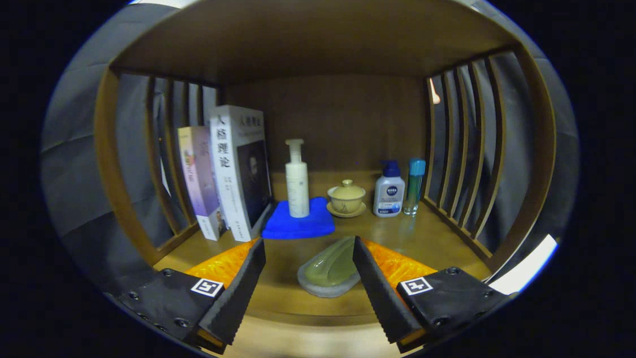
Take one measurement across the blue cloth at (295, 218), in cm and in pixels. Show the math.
Actual size ≈ 12.4 cm
Edges: (267, 222), (331, 215)
Size in the image = √((331 - 267)² + (222 - 215)²) = 64 px
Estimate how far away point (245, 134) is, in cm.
30.4
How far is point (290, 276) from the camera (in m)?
0.216
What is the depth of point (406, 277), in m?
0.076
